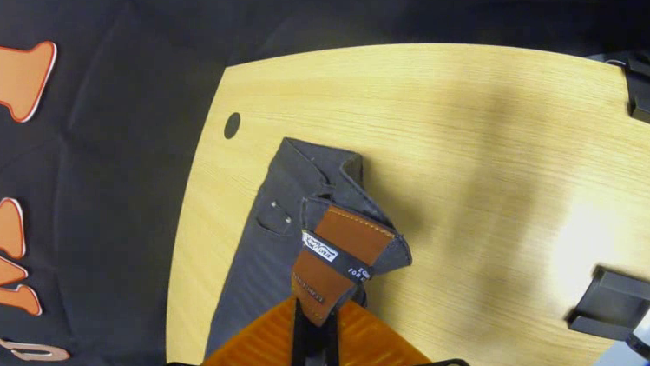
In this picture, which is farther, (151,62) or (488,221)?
(151,62)

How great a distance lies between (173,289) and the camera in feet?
1.941

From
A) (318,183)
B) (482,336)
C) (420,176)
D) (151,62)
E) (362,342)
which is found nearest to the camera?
(362,342)

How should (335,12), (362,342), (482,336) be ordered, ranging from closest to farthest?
(362,342) → (482,336) → (335,12)

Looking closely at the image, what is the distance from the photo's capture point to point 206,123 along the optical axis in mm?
579

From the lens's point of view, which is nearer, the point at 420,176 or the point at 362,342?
the point at 362,342

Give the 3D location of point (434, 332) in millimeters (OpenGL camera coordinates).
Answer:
(98, -148, -200)

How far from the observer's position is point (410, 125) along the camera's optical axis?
0.262 m

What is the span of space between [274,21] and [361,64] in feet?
1.256

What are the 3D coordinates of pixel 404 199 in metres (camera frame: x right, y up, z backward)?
(0.074, -0.017, -0.253)

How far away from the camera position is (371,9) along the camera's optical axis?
0.594m

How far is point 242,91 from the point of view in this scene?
500 millimetres

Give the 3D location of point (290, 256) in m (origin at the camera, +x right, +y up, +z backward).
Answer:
(-0.040, -0.098, -0.317)

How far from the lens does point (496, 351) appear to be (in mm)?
157

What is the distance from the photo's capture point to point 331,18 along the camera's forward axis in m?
0.594

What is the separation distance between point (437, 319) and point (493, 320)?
0.051 meters

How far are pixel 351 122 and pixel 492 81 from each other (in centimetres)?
16.5

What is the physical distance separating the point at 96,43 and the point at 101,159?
257 millimetres

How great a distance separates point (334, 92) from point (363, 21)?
464 mm

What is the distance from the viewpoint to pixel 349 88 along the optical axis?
12.86 inches

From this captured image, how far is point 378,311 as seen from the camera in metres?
0.241

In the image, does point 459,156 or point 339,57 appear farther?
point 339,57

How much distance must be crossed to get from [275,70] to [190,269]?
48.0 centimetres
